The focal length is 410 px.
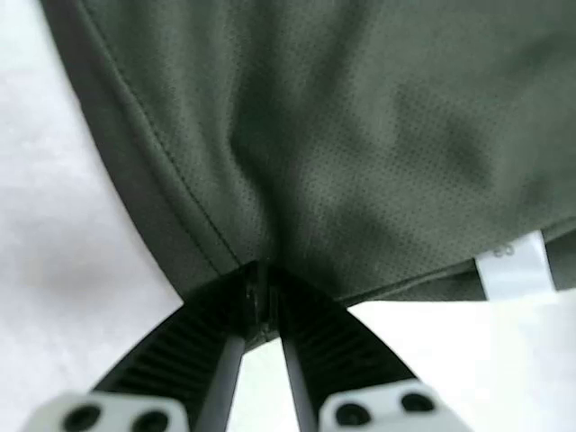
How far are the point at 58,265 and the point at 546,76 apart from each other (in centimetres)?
17.4

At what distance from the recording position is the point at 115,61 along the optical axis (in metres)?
0.124

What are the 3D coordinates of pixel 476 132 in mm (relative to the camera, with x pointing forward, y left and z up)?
(126, -58, 26)

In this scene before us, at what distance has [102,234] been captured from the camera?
0.140 meters

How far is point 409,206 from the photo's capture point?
5.12 inches

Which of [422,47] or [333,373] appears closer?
[333,373]

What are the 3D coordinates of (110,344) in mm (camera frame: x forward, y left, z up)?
(149, 65, -47)

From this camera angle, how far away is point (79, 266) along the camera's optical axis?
0.141 m

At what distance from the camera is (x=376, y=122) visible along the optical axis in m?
0.126

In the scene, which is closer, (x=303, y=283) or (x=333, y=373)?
(x=333, y=373)

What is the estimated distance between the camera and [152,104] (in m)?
0.127

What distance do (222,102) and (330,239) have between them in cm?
5.7

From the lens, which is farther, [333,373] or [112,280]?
[112,280]

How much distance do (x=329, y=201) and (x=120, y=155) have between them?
0.070 m

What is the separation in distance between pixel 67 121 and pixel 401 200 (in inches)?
4.34

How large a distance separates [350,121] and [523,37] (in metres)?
0.063

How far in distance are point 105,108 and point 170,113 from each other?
21mm

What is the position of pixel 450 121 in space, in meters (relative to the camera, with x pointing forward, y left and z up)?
(0.126, -0.050, 0.029)

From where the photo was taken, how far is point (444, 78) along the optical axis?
0.127 m

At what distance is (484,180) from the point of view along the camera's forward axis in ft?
0.427

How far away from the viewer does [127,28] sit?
0.121 m
